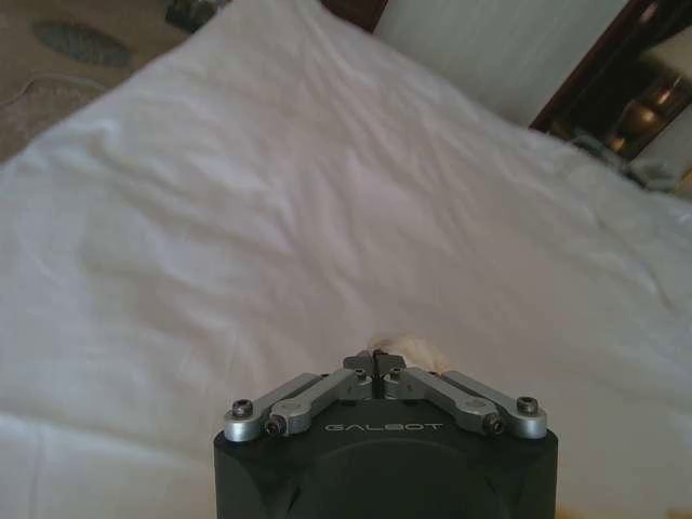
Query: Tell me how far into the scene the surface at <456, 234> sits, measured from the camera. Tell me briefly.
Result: 626 mm.
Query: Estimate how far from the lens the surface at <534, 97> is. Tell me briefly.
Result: Depth: 3402 mm.
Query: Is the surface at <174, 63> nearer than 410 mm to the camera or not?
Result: no
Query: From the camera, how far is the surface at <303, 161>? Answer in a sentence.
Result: The camera is 555 mm from the surface at <303, 161>.
